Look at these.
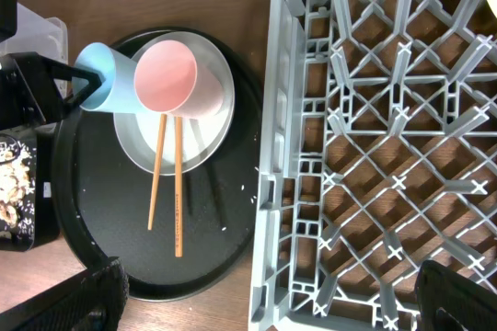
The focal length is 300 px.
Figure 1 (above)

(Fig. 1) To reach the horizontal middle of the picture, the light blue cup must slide right.
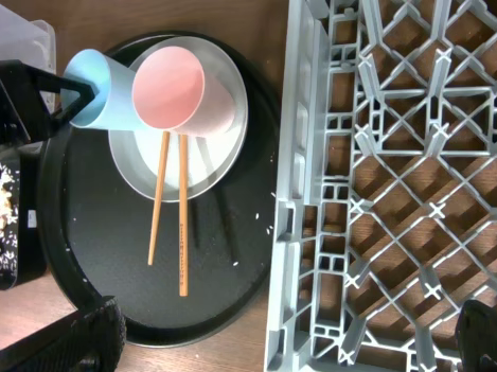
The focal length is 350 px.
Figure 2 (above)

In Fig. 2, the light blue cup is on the left.
